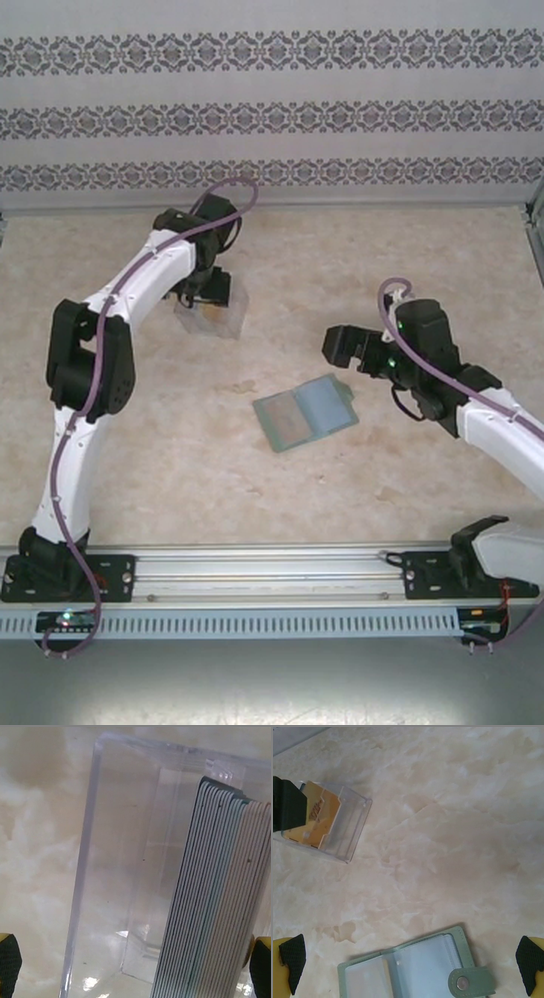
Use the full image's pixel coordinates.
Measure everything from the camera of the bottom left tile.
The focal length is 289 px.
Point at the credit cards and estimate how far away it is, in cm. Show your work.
Location: (225, 907)
Edge pixels: (174, 896), (254, 915)
Apparent size = √((254 - 174)² + (915 - 896)²) = 82 px
Actual size ≈ 2.3 cm
Distance = focal length × actual size / apparent size = 289 × 2.3 / 82 = 8.1 cm
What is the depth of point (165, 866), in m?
0.151
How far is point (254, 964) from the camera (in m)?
0.091
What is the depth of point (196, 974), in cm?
8.7
